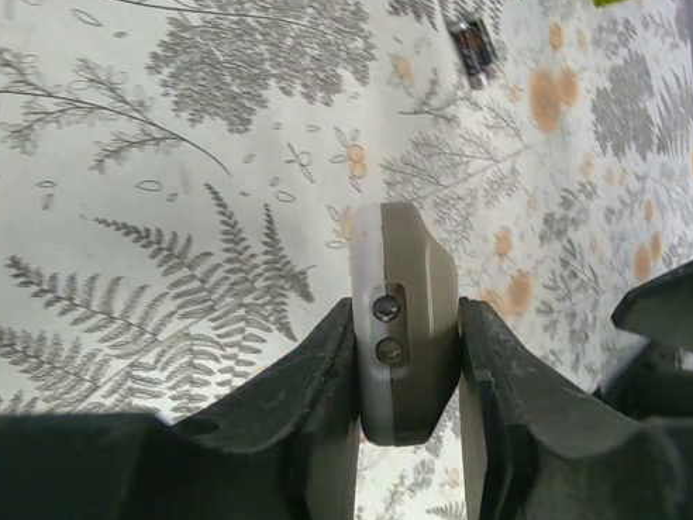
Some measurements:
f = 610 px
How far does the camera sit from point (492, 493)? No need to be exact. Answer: Approximately 9 cm
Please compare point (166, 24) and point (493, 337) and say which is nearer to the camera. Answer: Point (493, 337)
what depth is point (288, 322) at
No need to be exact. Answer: Approximately 27 cm
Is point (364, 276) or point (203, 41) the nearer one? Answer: Point (364, 276)
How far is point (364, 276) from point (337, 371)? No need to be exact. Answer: Approximately 2 cm
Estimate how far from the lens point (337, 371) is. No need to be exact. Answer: Approximately 10 cm
